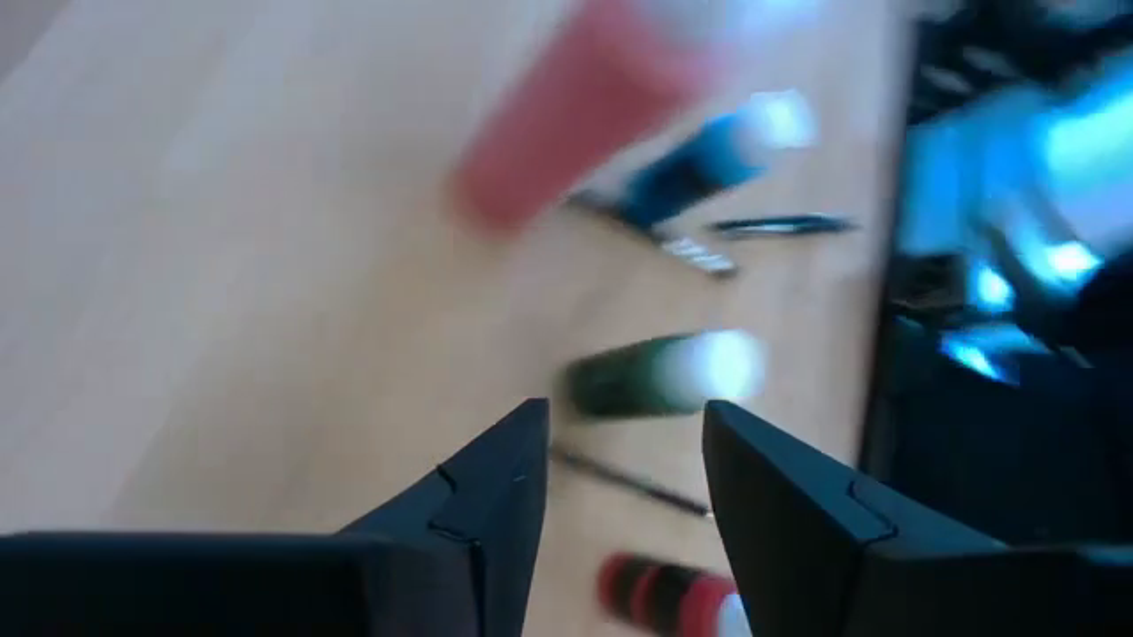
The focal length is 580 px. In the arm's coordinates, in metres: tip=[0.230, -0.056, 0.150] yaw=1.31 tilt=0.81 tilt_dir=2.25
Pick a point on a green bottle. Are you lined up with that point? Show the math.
Green bottle: at (659, 374)
Going straight down, the gripper lands at: (397, 458)
Gap right in the picture ≈ 0.074 m
Gap up in the picture ≈ 0.029 m
Picture right, in the arm's axes = (cos(yaw), sin(yaw)) = (cos(1.31), sin(1.31)) = (0.258, 0.966)
Picture up, in the arm's axes = (-sin(yaw), cos(yaw)) = (-0.966, 0.258)
Move = gap right * picture right + gap up * picture up = 0.074 * (0.258, 0.966) + 0.029 * (-0.966, 0.258) = (-0.009, 0.079) m
Goal = tip + move = (0.230, -0.056) + (-0.009, 0.079) = (0.221, 0.023) m
Length of the move = sqrt((-0.009)^2 + 0.079^2) = 0.080 m
Lined up (within 0.02 m)? 0.080 >= 0.02, so no
